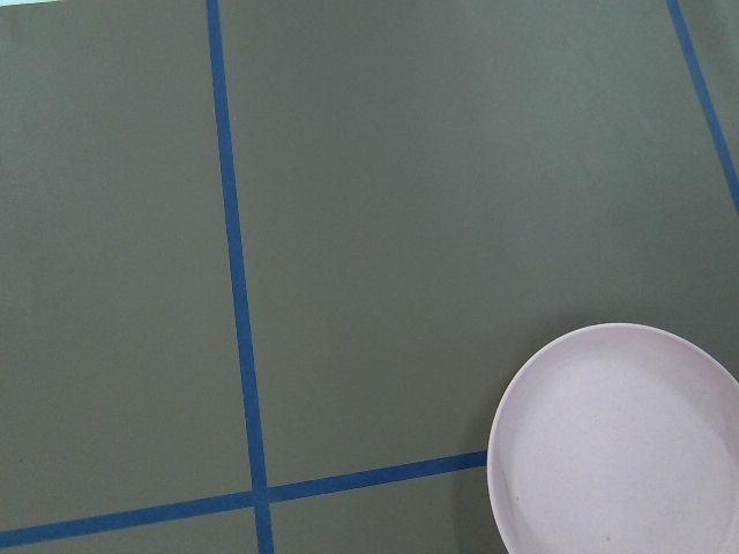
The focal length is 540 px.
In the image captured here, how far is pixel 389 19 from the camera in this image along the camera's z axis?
0.447 metres

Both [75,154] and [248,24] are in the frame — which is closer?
[75,154]

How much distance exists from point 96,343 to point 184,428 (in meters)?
0.086

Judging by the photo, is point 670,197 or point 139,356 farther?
point 670,197

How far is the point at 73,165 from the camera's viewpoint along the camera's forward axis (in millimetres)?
399

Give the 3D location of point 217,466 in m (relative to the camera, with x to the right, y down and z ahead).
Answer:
(-0.102, 0.127, 0.361)

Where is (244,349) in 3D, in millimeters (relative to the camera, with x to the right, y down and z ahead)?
(-89, 49, 380)

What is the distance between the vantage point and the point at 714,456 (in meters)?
0.380

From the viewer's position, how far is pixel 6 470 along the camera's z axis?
1.152 feet

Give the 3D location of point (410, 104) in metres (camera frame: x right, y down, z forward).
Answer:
(0.033, -0.141, 0.431)

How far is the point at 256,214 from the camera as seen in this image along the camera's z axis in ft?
1.317

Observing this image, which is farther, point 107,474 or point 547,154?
point 547,154

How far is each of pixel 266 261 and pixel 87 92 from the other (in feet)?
0.637

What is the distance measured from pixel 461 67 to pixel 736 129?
0.779 feet

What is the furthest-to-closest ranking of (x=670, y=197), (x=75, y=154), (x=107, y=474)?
(x=670, y=197) > (x=75, y=154) > (x=107, y=474)

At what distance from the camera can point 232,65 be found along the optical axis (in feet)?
1.402

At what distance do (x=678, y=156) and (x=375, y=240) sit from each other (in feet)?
0.855

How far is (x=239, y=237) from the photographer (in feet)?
1.302

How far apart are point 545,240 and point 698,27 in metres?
0.252

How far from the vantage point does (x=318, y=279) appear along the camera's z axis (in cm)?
39.4

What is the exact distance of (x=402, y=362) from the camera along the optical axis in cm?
38.5

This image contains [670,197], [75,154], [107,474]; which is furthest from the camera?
[670,197]

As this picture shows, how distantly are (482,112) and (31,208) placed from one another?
1.150ft
